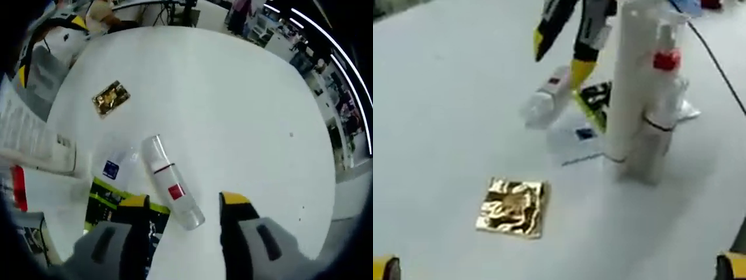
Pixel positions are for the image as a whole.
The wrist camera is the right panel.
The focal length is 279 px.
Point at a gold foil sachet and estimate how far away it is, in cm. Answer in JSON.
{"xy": [512, 208], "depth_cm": 27.1}
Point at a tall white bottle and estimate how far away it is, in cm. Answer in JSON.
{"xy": [633, 80], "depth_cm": 20.7}
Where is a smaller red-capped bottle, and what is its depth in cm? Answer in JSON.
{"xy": [659, 117], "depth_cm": 22.6}
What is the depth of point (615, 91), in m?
0.22
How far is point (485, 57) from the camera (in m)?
0.52
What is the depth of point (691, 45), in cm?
55.6
